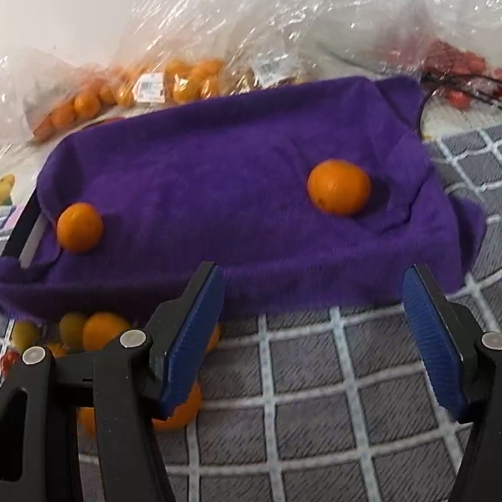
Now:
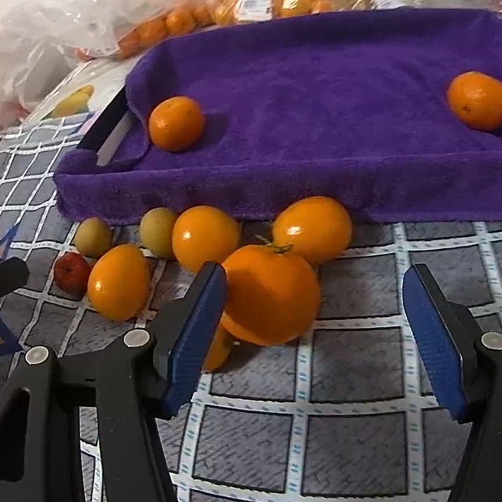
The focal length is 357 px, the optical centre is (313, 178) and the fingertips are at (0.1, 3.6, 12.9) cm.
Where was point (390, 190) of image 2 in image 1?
[244, 292]
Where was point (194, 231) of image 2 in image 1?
[99, 333]
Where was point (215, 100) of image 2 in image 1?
[113, 199]
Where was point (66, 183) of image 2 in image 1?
out of view
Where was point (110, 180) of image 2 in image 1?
[33, 290]
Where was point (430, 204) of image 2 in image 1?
[288, 296]
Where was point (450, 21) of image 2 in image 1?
[326, 93]
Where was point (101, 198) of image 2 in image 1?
[28, 302]
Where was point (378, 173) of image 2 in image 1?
[231, 280]
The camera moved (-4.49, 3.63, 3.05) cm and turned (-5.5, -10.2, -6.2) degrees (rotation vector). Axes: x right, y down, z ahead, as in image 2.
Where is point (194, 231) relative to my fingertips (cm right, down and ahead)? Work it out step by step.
In image 1: (99, 333)
Lens distortion: too large to triangulate
Depth ≈ 15.7 cm
Right of the camera ≈ -5.5 cm
Down from the camera ≈ 2.5 cm
Offset = (right, down, depth) − fingertips = (-5.5, 2.5, 15.7) − (0.1, 3.6, 12.9) = (-5.6, -1.1, 2.8) cm
Would closing now pinch that exact spot? no
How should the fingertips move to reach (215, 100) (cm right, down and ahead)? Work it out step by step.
In image 1: (113, 199)
Lens distortion: significant, but it mostly cancels in the depth
With the camera's turn undone = (113, 199) rotated by (5.5, 10.2, 6.2) degrees = (190, 148)
Parallax in y = 148 − 100 = 48 px
Pixels from centre = 148 − 178 = -30 px
Depth = (focal length × move down − pixels from centre × move ahead) ÷ parallax = (357 × 3.63 − (-30) × 3.05) ÷ 48 = (1295.91 − (-91.5)) ÷ 48 = 1387.41 ÷ 48 = 28.9 cm
Right of the camera ≈ -8.3 cm
Down from the camera ≈ -6.6 cm
Offset = (right, down, depth) − fingertips = (-8.3, -6.6, 28.9) − (0.1, 3.6, 12.9) = (-8.4, -10.2, 16.0) cm
Would closing now pinch that exact spot? no
